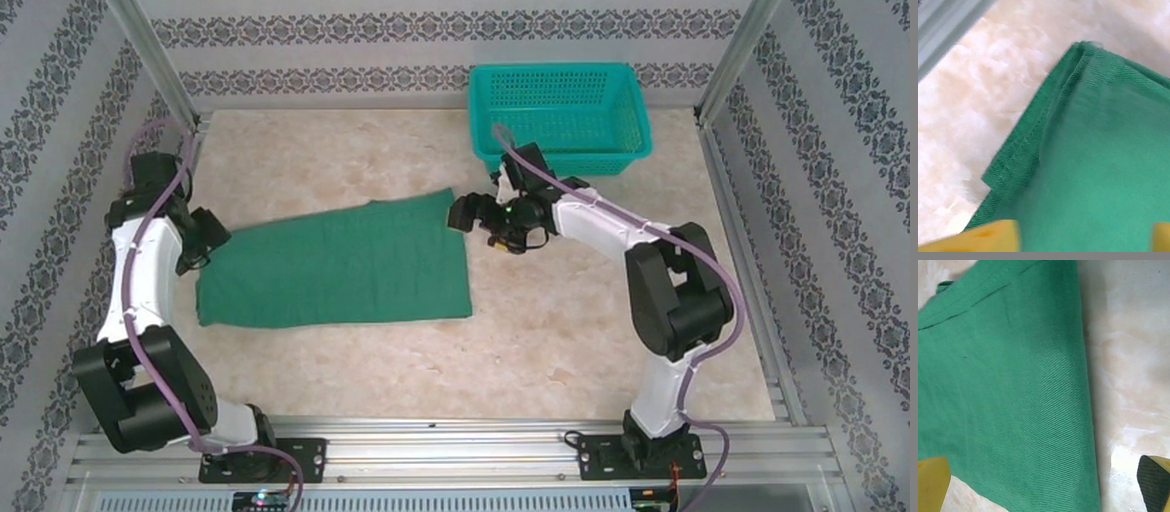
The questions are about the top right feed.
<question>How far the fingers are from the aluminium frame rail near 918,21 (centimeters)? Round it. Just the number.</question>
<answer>23</answer>
